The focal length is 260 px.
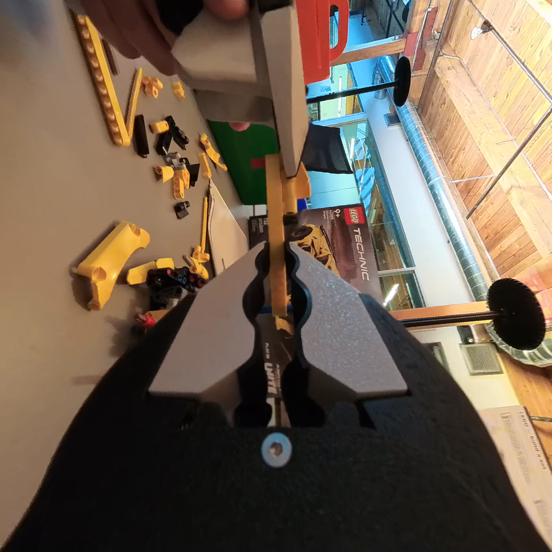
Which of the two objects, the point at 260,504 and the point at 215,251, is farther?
the point at 215,251

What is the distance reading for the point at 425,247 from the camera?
13.192ft

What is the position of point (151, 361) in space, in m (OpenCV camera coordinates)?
(-0.034, 0.023, 0.072)

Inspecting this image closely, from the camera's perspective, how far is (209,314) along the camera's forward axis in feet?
0.285

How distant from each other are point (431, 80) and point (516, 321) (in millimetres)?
5089

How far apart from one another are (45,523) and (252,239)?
1.783ft

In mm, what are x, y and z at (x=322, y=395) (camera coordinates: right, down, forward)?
(13, 32, 71)

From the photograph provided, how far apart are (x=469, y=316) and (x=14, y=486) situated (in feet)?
6.136

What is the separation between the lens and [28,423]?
11.8 centimetres

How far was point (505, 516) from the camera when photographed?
0.045 m

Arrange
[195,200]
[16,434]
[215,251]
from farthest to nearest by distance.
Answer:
[215,251] > [195,200] > [16,434]

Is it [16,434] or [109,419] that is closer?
[109,419]

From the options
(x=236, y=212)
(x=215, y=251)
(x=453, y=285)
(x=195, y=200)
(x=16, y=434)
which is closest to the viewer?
(x=16, y=434)

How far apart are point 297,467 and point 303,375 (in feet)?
0.082

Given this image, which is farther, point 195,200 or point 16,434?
point 195,200

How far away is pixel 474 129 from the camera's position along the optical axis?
10.810 ft

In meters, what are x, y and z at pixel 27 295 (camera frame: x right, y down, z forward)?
(-0.116, 0.009, 0.123)

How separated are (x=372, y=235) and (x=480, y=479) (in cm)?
485.2

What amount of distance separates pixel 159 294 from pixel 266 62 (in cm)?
17.0

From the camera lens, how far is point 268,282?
53.4 centimetres

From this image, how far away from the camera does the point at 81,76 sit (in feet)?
0.553

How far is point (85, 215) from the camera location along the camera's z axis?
0.160 metres

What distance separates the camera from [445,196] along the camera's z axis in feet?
10.749
